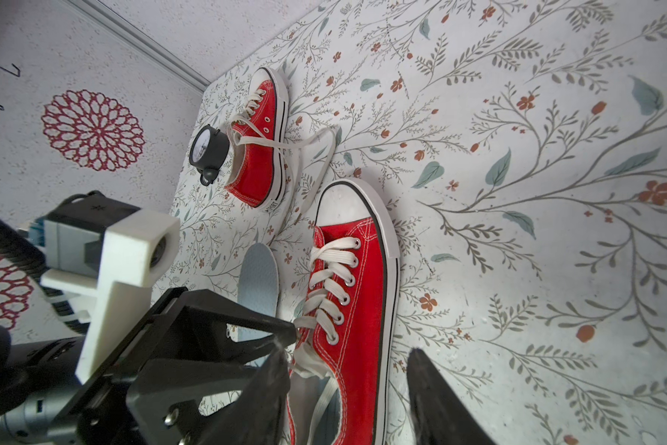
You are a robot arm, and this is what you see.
Q: Is the arm lined up on the red shoe at pixel [344, 324], give or take 3 centimetres? (Y/N)
A: N
